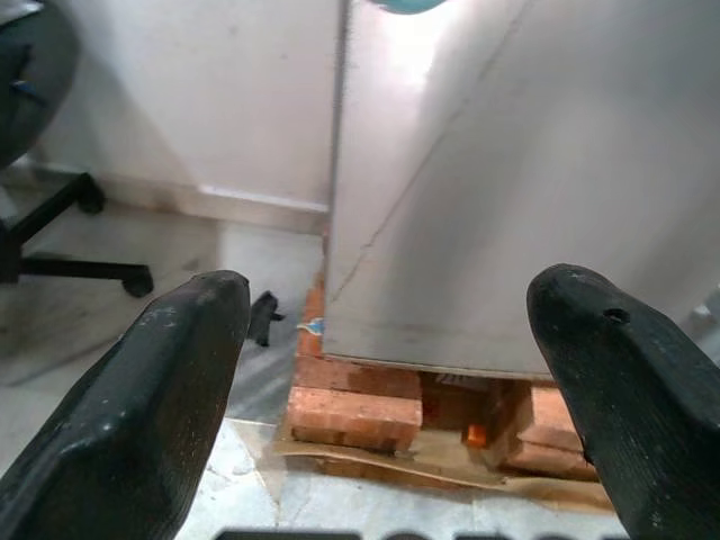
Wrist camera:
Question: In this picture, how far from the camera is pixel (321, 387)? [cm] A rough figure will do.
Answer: The camera is 69 cm from pixel (321, 387).

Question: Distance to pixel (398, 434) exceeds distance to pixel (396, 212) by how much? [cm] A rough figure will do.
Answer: About 26 cm.

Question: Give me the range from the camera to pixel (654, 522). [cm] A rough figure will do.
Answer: That's 7 cm.

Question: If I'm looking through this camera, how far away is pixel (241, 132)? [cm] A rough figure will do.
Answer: Roughly 98 cm from the viewpoint.

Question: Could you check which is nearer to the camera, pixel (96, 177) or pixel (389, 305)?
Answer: Going with pixel (389, 305).

